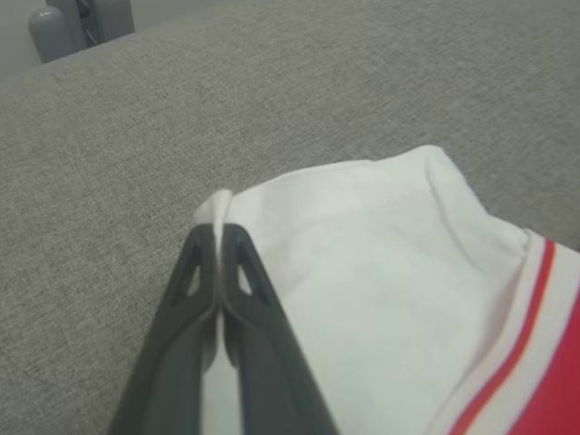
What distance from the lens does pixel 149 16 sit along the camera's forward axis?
0.518 metres

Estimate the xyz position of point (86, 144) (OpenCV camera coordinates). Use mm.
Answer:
(-85, -30, 175)

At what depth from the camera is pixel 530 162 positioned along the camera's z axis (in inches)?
7.80

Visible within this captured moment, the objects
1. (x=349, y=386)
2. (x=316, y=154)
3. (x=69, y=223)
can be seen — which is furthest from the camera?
(x=316, y=154)

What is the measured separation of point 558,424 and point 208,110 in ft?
0.537

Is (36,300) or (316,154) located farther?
(316,154)

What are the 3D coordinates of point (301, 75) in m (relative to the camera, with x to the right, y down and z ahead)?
(0.005, -0.070, 0.218)

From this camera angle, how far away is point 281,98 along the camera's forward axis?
0.205m

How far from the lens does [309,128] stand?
0.194 m

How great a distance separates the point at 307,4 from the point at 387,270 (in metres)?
0.189

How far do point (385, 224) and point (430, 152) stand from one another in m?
0.038

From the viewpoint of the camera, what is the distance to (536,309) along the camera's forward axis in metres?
0.145

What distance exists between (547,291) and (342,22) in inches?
7.02

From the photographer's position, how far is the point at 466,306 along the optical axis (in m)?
0.145

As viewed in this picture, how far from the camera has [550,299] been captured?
14.8 centimetres

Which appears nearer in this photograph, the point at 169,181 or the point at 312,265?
the point at 312,265

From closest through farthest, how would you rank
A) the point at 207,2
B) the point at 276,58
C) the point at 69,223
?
the point at 69,223 < the point at 276,58 < the point at 207,2

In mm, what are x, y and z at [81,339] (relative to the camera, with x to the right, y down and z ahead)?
(-62, 37, 127)

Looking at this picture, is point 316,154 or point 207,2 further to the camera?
point 207,2

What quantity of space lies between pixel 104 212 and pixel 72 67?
10.4cm

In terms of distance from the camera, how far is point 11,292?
0.432 ft

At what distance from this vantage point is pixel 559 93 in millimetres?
233

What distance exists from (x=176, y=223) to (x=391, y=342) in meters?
0.080
